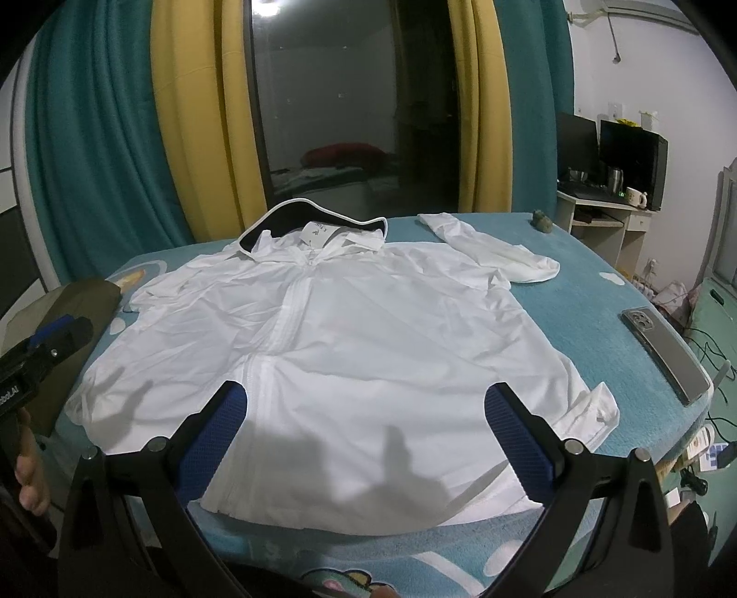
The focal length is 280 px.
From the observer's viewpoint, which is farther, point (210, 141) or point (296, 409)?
point (210, 141)

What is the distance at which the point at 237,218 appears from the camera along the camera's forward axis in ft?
2.16

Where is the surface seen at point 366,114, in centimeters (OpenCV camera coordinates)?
(-0.2, -74.8, 93.4)

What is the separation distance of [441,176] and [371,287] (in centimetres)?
89.9

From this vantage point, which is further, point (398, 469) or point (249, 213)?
point (249, 213)

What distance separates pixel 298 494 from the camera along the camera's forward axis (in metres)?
0.15

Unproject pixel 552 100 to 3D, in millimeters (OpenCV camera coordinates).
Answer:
(693, -768, 675)

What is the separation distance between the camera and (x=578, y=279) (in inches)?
13.11

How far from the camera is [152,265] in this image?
555 millimetres

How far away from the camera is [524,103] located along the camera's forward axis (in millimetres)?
693

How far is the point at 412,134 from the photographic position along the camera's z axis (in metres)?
1.04

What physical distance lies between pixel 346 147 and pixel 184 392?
100.3cm

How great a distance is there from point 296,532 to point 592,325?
0.35 metres

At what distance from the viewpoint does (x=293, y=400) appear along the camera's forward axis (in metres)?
0.21

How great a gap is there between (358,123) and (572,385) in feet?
3.58

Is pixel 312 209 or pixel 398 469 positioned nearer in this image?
pixel 398 469

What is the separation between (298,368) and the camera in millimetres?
236

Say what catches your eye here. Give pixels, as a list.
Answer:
- phone (663, 354)
